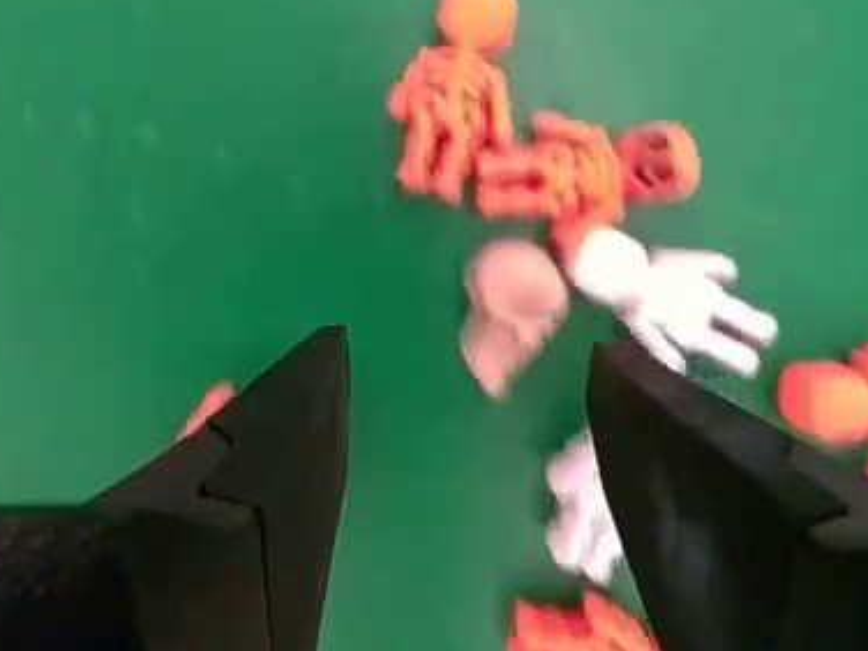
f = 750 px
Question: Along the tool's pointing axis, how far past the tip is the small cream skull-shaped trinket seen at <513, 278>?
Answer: around 19 mm

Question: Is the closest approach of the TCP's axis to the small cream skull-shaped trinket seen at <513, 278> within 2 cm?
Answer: yes

